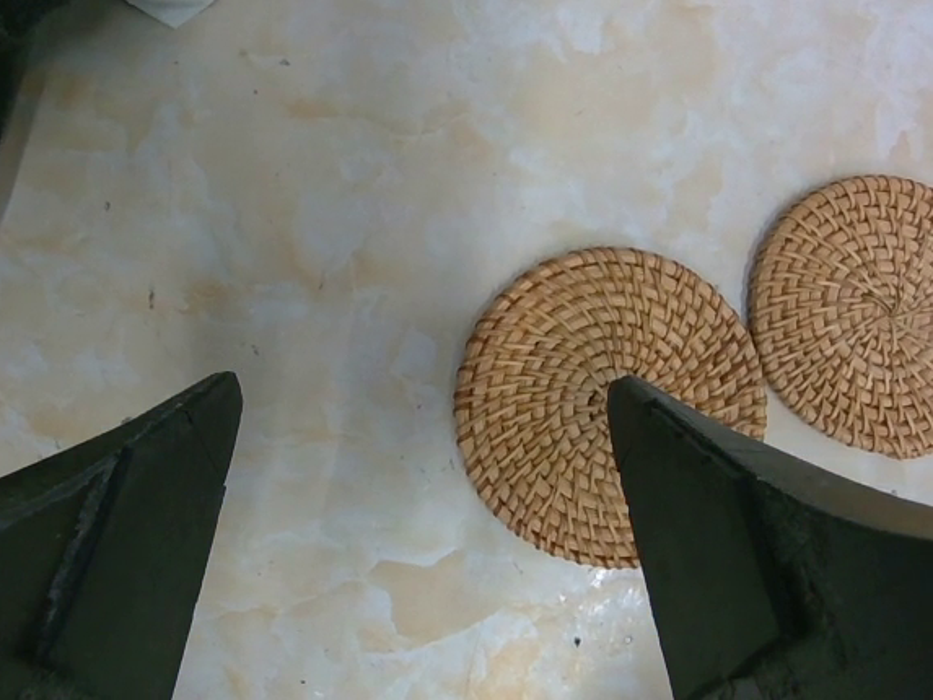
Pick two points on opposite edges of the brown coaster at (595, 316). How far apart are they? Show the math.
Actual span ~ 10.7 cm
Edges: (490, 508), (711, 284)
Span in the image = sqrt((711 - 490)**2 + (508 - 284)**2) = 315 px
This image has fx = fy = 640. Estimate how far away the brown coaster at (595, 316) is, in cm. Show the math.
Depth = focal length * actual span / span in the image = 640 * 10.7 / 315 = 21.7 cm
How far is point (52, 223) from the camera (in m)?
0.208
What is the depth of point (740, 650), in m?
0.087
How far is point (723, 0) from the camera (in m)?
0.230
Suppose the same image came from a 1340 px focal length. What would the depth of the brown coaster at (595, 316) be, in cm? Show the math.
Depth = focal length * actual span / span in the image = 1340 * 10.7 / 315 = 45.5 cm
